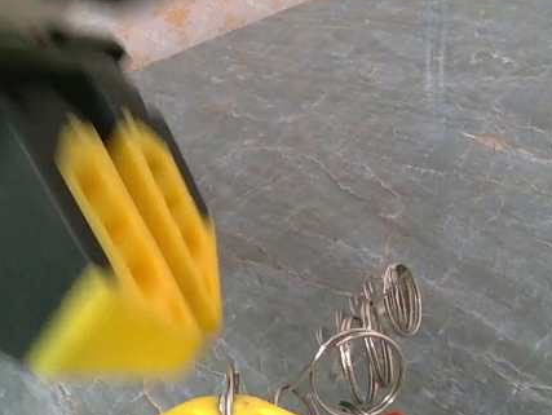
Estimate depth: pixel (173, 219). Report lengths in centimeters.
I'd say 14.5 centimeters.
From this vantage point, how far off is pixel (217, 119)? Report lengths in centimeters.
It's roughly 47.6 centimeters from the lens.
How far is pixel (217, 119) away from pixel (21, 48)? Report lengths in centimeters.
Roughly 36.4 centimeters.
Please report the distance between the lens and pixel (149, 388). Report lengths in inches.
Maybe 10.4 inches.
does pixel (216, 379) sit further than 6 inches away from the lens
yep
